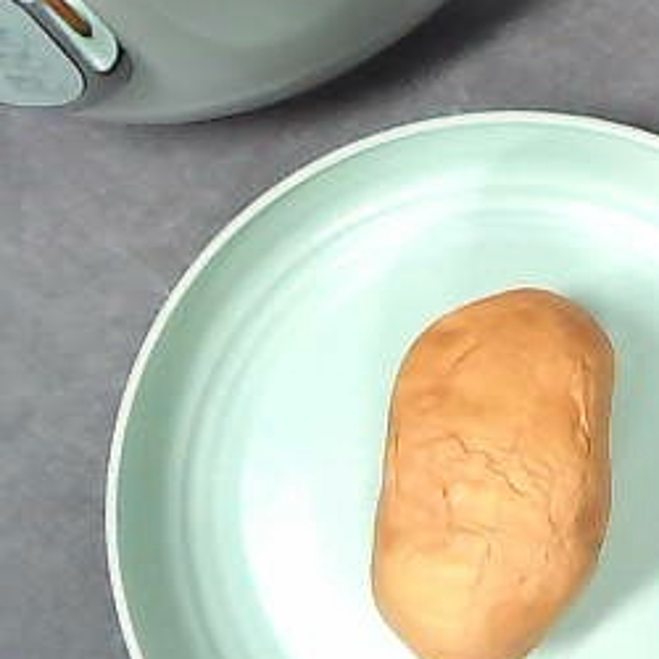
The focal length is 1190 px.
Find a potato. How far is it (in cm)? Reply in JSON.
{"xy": [499, 475], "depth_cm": 26.1}
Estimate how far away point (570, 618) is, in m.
0.30
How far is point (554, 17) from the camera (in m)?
0.35
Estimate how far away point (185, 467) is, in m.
0.33
